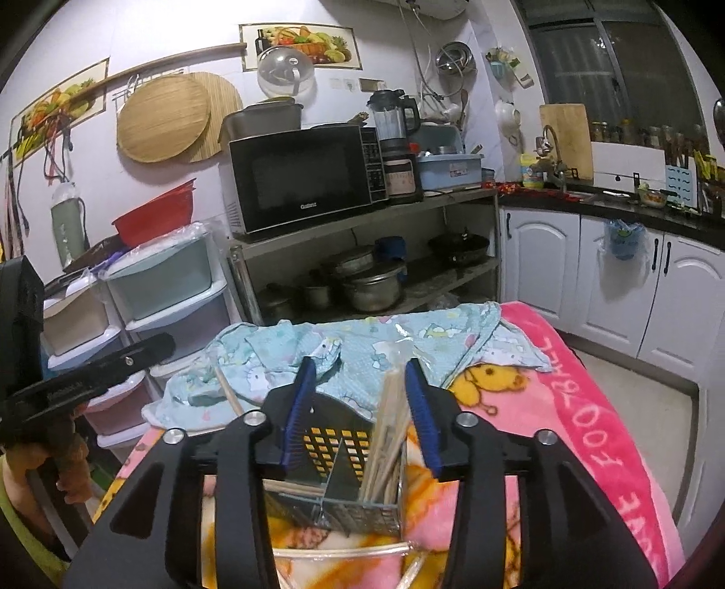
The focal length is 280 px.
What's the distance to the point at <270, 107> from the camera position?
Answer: 59.2 cm
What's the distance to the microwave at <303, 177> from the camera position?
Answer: 70.3 cm
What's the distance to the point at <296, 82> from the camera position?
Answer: 82.6 cm
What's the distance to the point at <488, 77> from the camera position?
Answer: 111.1 cm
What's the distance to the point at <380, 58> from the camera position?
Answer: 105.5 cm
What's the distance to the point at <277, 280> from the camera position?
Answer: 110.4 cm
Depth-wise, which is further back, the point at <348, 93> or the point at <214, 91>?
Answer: the point at <348, 93>
